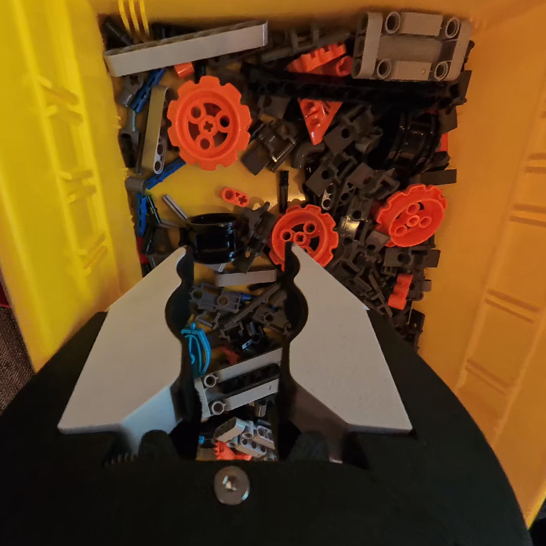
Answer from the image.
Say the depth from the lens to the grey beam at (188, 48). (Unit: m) 0.126 meters
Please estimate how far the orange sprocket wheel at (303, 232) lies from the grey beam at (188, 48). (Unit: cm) 10.1 centimeters
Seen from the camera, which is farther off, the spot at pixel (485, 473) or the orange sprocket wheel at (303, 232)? The orange sprocket wheel at (303, 232)
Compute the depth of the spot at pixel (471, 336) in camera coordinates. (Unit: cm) 19.5 centimeters
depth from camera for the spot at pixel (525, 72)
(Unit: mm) 154 millimeters
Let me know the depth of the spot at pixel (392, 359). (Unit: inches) 3.2 inches
